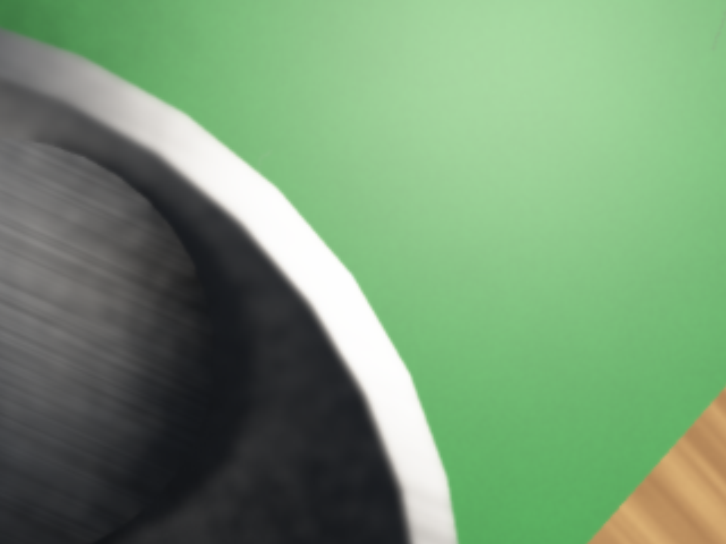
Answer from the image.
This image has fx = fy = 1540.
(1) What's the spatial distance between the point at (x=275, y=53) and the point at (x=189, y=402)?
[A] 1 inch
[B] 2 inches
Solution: [B]
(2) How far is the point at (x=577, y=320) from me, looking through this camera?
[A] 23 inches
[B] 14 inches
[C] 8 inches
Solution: [C]
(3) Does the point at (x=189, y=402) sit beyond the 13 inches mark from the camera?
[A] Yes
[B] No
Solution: [B]
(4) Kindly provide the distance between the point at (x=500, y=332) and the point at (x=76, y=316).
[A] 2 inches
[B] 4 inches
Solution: [A]
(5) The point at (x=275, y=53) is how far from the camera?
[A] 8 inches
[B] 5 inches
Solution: [A]
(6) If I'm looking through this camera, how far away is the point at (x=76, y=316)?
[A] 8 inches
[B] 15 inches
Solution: [A]
